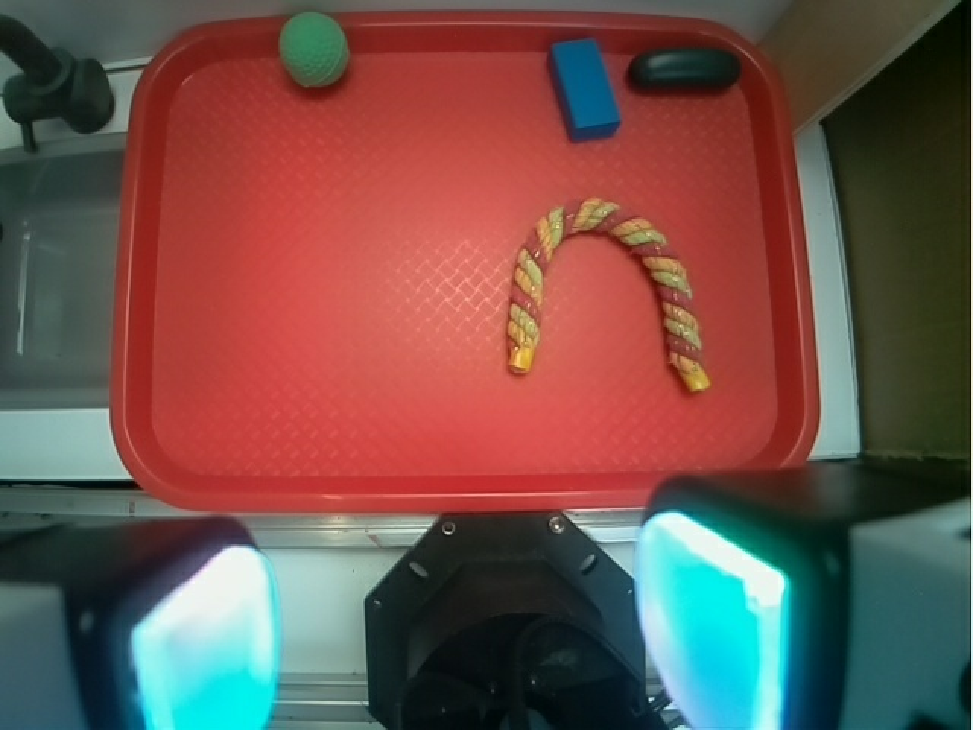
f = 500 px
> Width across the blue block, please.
1.3 in
